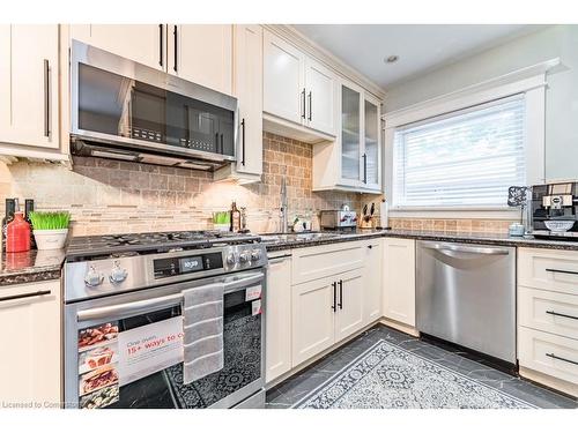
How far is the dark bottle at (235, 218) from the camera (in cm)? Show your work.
Edge pixels: (235, 202), (235, 232)
Actual size ~ 23.6 cm
Size in pixels = 232 - 202 = 30 px
Focal length ~ 260 px
Depth = focal length * actual size / size in pixels = 260 * 23.6 / 30 = 204.5 cm
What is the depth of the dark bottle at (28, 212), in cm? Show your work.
Edge pixels: (29, 198), (31, 249)
Actual size ~ 25.3 cm
Size in pixels = sqrt((31 - 29)**2 + (249 - 198)**2) = 51 px
Depth = focal length * actual size / size in pixels = 260 * 25.3 / 51 = 129.0 cm
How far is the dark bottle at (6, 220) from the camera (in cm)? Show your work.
Edge pixels: (12, 198), (4, 251)
Actual size ~ 25.7 cm
Size in pixels = sqrt((12 - 4)**2 + (251 - 198)**2) = 54 px
Depth = focal length * actual size / size in pixels = 260 * 25.7 / 54 = 123.7 cm
